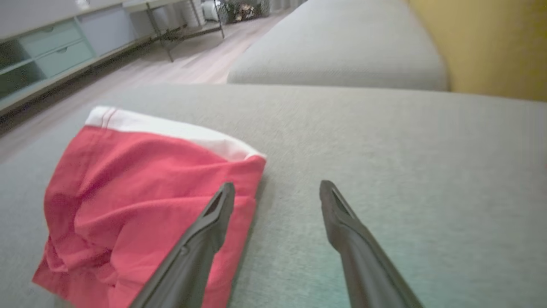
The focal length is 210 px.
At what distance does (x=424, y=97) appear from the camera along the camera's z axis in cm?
28.4

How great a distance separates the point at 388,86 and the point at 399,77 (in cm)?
2.7

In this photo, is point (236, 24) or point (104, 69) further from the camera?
point (236, 24)

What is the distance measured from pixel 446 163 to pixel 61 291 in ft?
1.103

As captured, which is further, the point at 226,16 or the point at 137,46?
the point at 226,16

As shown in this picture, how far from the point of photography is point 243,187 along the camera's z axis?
0.164m

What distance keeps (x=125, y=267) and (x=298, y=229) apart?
0.118 metres

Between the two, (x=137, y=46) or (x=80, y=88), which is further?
(x=137, y=46)

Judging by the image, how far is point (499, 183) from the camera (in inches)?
6.49

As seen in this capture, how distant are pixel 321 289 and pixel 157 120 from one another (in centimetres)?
18.7

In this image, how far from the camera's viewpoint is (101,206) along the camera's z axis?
154mm

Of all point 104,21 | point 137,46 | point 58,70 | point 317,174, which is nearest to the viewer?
point 317,174

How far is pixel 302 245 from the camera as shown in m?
0.155

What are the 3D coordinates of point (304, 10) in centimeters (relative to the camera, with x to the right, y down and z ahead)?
(13.1, -68.4, 88.4)

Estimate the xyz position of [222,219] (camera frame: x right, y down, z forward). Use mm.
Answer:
(-21, 20, 86)

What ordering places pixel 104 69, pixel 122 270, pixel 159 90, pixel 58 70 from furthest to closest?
pixel 104 69 > pixel 58 70 > pixel 159 90 > pixel 122 270

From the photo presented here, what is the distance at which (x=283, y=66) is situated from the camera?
52.9 cm

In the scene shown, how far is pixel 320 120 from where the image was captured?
10.29 inches

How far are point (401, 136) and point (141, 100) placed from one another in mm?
446

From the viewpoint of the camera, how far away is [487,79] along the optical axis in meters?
0.375

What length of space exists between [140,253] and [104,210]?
0.157 ft

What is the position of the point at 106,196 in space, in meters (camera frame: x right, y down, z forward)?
(-0.127, 0.019, 0.157)

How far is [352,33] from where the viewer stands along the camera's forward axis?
1.857 ft
